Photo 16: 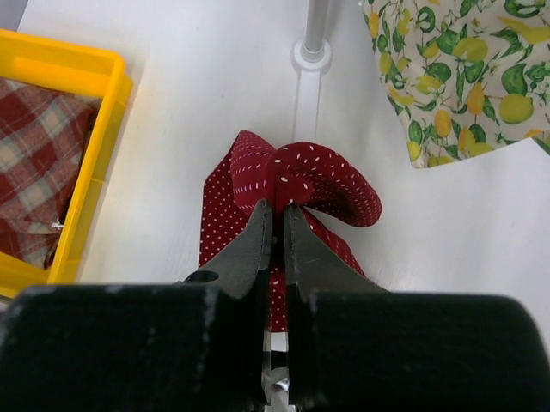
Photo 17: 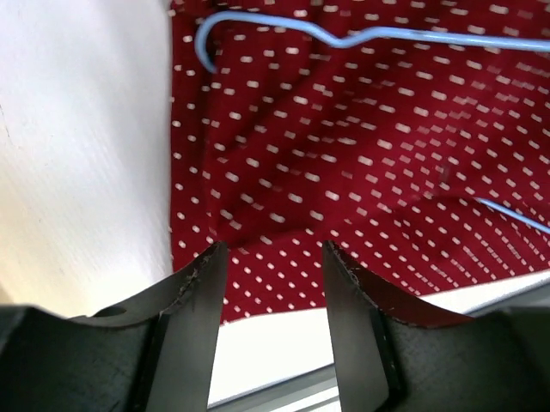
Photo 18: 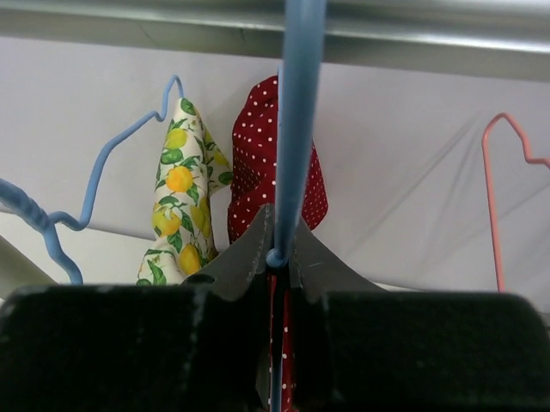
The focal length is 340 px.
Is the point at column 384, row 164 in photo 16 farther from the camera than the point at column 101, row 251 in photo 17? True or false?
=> true
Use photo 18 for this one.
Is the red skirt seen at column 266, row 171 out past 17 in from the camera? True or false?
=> false
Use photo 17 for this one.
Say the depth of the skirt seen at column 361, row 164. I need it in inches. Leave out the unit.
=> 7.5
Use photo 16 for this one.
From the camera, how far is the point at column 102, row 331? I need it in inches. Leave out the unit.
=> 1.6
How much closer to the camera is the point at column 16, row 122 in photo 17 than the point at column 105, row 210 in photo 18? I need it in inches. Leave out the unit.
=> 13.4
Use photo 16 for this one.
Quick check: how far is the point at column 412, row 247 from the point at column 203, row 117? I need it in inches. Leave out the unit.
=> 15.4
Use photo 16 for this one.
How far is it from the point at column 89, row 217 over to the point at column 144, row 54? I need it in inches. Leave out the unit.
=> 12.0
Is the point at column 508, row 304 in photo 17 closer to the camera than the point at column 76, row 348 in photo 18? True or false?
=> false
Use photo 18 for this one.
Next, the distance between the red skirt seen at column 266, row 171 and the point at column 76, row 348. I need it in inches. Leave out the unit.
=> 9.6
